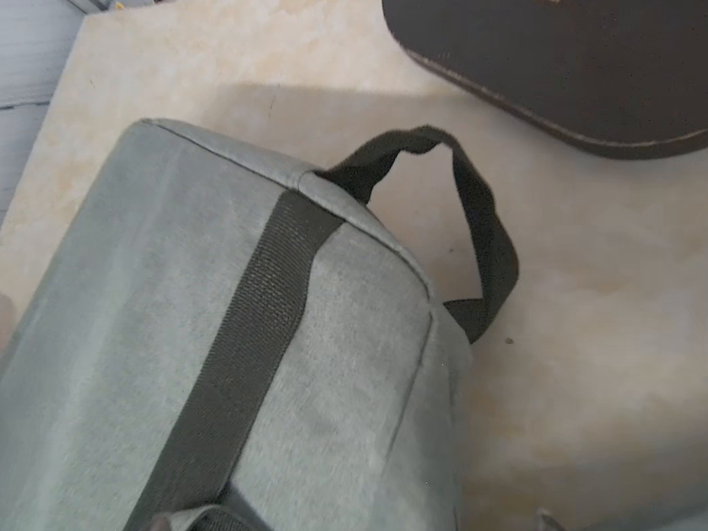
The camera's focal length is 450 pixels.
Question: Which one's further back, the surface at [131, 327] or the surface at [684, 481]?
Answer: The surface at [131, 327]

